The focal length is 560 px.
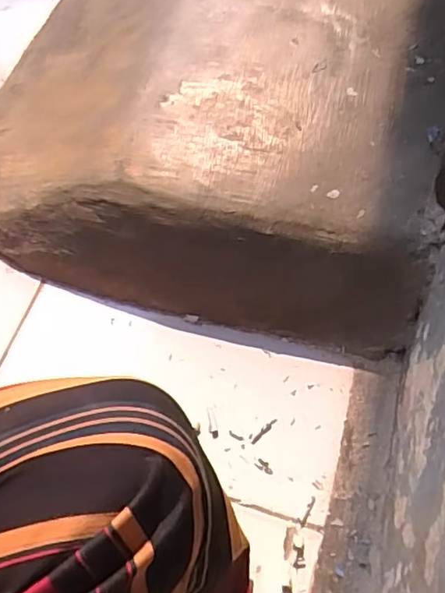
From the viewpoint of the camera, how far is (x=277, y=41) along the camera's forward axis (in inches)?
21.18

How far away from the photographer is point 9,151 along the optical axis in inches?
22.08

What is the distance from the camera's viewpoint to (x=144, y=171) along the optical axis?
474 millimetres

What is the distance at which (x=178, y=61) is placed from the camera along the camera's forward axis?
1.753ft

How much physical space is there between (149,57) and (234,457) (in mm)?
394

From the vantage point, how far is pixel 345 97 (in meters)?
0.50

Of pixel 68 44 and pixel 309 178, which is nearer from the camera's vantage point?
pixel 309 178

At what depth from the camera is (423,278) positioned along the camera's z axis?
44.2 cm

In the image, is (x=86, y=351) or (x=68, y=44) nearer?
(x=86, y=351)

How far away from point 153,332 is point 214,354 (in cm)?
5.9

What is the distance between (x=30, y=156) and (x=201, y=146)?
7.25 inches

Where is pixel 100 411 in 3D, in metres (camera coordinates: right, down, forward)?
(-0.067, 0.062, 0.311)

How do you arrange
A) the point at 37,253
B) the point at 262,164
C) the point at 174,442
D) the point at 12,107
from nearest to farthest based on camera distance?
the point at 174,442 < the point at 262,164 < the point at 37,253 < the point at 12,107

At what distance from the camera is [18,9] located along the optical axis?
703 millimetres

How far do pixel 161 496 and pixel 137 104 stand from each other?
369 mm

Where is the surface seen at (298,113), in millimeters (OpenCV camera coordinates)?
(68, -164, 488)

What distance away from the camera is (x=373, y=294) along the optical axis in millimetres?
460

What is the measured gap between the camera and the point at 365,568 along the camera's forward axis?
41.9cm

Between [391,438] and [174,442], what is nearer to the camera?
[174,442]

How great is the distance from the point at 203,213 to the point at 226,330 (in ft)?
0.36

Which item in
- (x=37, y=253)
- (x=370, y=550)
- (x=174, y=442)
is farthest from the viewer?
(x=37, y=253)

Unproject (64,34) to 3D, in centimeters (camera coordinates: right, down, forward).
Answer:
(-19.3, -32.0, 65.0)

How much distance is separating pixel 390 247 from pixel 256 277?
112mm
